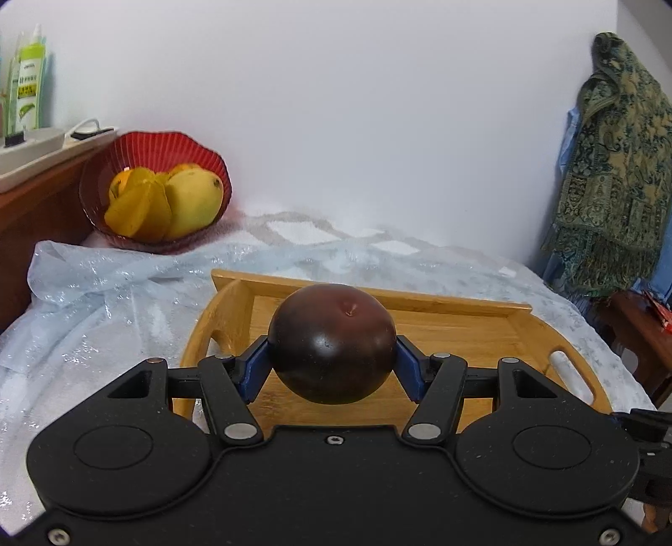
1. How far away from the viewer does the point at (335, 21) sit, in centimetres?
approx. 40.1 cm
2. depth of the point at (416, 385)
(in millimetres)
approx. 106 mm
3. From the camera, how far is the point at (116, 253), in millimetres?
approx. 256 mm
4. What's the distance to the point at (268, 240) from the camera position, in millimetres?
approx. 427 mm
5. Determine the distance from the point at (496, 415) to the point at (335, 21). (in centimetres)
approx. 55.2 cm
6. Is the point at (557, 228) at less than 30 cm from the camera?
no
